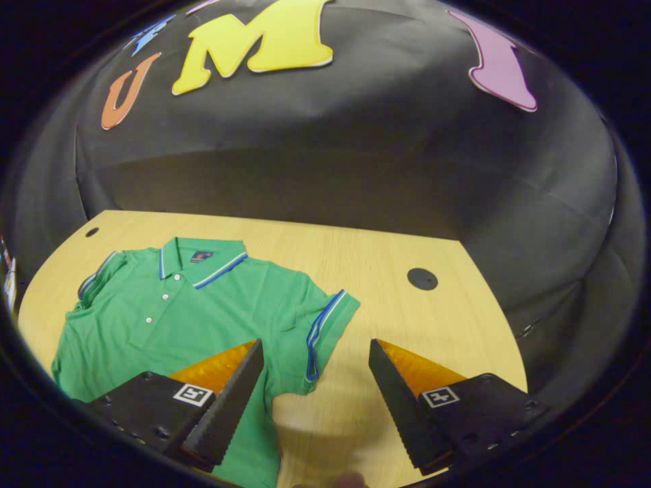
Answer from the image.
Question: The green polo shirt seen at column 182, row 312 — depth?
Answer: 22.3 cm

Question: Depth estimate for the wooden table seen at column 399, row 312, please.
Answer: 26.4 cm

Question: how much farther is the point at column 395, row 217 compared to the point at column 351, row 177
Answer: 5.6 cm

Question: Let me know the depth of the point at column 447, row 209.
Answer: 38.0 cm

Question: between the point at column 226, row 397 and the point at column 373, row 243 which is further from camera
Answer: the point at column 373, row 243

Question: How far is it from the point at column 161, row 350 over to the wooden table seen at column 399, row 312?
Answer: 30.6 cm

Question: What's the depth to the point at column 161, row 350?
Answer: 16.6 cm

